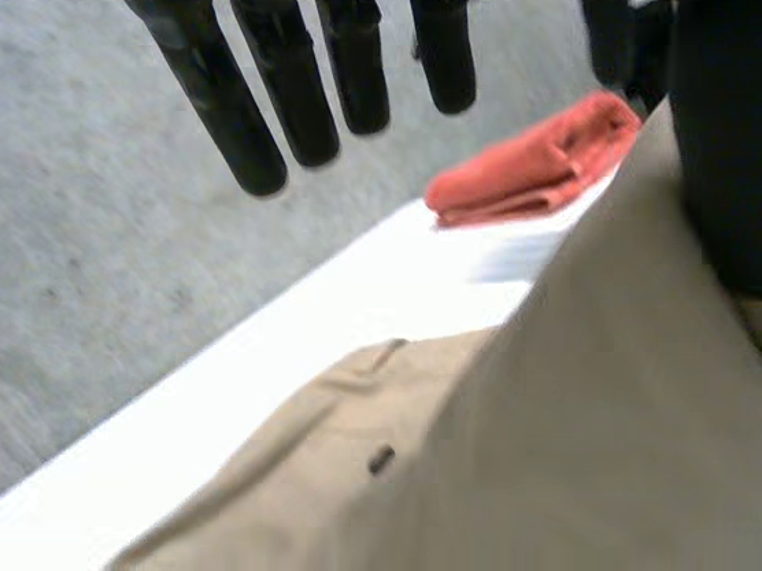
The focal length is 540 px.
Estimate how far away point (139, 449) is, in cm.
46.9
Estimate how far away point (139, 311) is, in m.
0.640
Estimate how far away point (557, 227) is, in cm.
50.9
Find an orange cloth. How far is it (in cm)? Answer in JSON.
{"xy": [535, 173], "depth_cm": 56.1}
